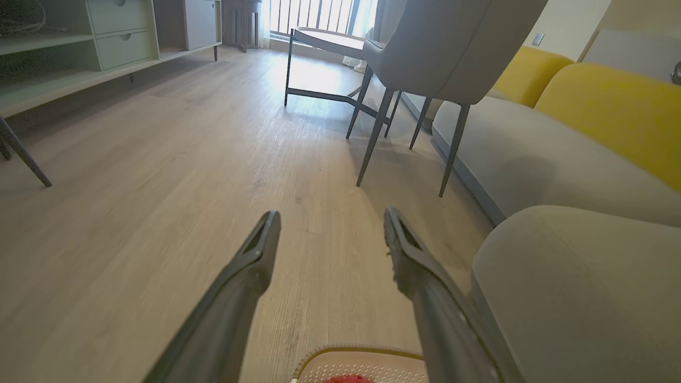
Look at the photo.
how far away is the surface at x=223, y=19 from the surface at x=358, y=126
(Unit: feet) 8.2
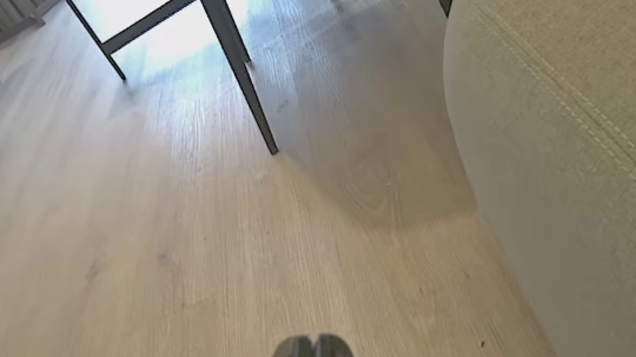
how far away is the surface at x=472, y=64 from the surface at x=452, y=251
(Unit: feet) 1.1
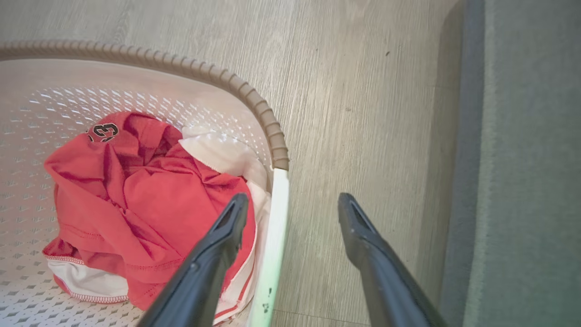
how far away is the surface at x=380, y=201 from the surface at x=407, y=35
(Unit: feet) 0.8
